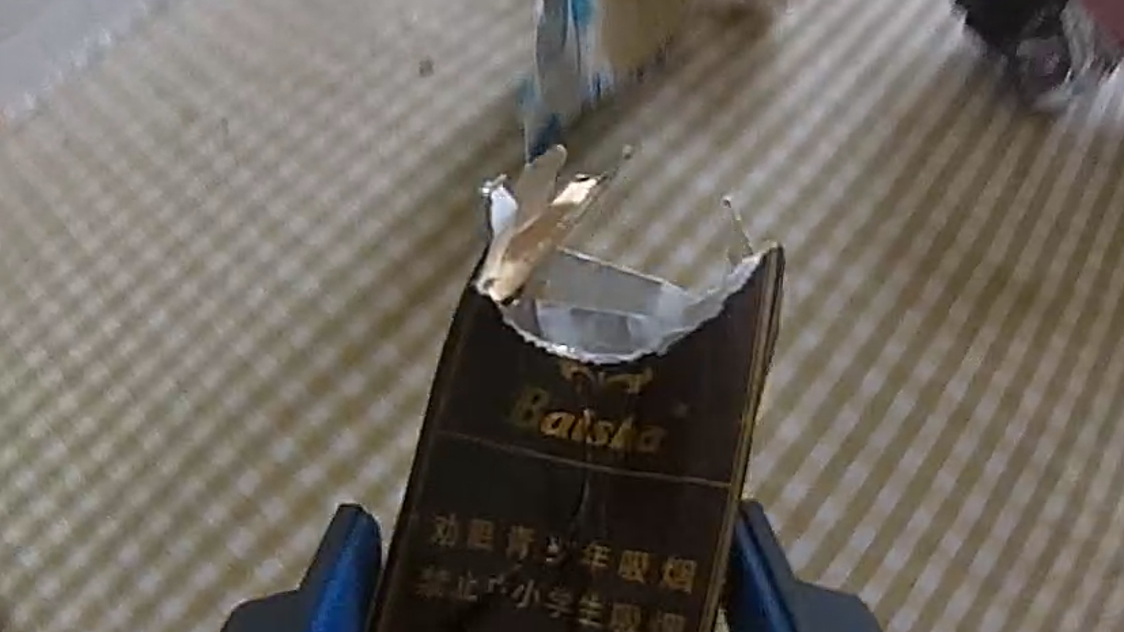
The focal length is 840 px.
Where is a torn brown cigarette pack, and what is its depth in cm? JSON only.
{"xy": [571, 491], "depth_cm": 11.0}
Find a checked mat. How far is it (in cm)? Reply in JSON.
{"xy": [284, 329], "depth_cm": 21.4}
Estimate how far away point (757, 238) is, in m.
0.23
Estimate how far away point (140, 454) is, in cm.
19.7
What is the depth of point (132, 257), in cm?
22.8
